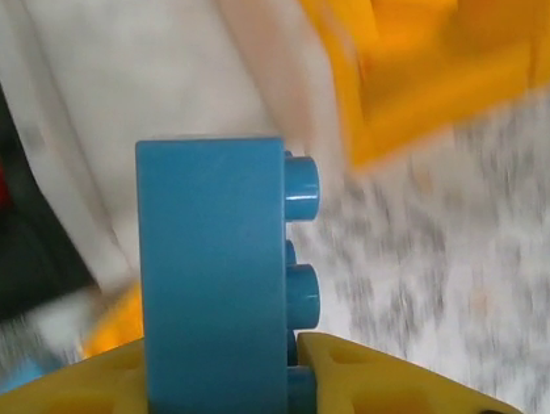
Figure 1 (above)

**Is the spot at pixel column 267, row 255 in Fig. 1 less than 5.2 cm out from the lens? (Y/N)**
N.

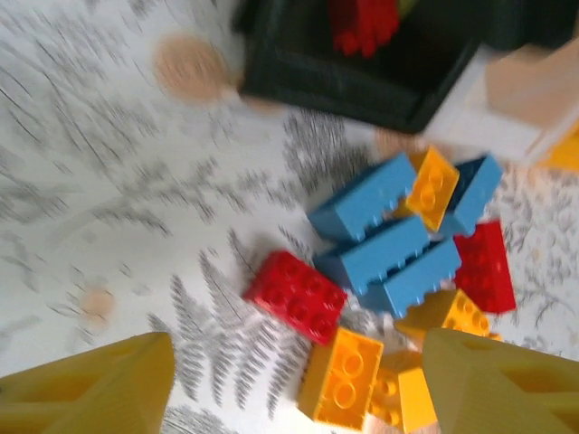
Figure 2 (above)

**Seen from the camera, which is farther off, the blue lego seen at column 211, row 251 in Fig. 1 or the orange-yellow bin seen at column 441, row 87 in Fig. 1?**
The orange-yellow bin.

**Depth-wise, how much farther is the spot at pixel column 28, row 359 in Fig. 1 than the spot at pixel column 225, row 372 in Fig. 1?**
16.4 cm.

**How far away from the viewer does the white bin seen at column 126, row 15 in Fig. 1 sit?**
27.0 cm.

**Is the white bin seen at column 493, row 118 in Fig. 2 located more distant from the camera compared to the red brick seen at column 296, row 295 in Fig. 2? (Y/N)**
Y.

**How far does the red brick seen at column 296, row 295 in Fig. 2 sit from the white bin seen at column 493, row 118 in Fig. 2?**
18.5 cm.

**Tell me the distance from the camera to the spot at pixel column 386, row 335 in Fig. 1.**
26.2 cm.

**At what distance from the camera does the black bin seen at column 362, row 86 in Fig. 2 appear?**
19.2 cm.

